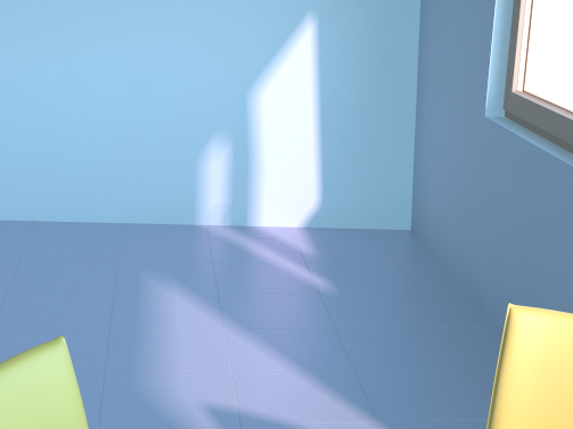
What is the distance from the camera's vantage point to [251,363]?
323cm

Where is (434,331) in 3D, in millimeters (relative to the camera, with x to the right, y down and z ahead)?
(521, 412, 3562)

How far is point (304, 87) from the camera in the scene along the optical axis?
4626 millimetres

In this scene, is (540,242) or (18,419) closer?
(18,419)

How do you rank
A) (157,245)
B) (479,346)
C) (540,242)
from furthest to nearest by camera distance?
1. (157,245)
2. (479,346)
3. (540,242)

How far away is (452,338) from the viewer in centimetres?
351

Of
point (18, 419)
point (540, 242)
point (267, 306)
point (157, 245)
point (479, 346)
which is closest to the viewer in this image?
point (18, 419)

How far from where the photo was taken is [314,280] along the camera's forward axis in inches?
159

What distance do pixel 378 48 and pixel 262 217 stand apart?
95 cm

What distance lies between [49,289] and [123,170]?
959 millimetres

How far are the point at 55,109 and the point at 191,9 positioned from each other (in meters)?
0.76

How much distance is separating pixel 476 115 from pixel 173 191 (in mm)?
1522

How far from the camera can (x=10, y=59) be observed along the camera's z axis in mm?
4443

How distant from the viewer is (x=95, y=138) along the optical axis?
15.0 ft

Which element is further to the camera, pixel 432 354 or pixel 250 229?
pixel 250 229

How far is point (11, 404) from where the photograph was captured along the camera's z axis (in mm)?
1483

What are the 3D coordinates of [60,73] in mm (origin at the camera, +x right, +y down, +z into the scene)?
(-1000, -627, 4476)

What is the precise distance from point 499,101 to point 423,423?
1.37 m

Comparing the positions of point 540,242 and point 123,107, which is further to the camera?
point 123,107

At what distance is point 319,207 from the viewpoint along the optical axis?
472 centimetres

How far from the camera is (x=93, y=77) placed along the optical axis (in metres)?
4.50

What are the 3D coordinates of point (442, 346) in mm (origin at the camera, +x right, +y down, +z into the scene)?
(530, 448, 3437)

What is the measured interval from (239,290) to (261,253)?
49 centimetres
